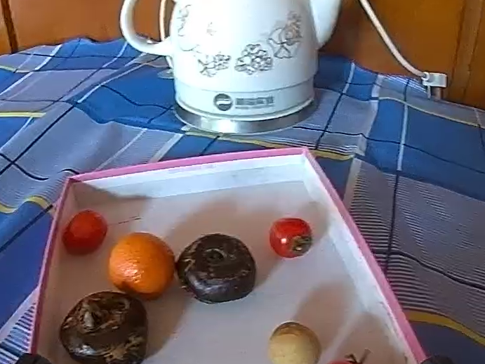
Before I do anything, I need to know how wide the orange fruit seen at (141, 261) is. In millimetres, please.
It measures about 38 millimetres.
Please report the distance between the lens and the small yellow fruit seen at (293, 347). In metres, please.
I'd estimate 0.201 metres.
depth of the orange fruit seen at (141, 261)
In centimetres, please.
Roughly 23.6 centimetres from the viewpoint.
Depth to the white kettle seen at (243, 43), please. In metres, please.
Roughly 0.356 metres from the viewpoint.
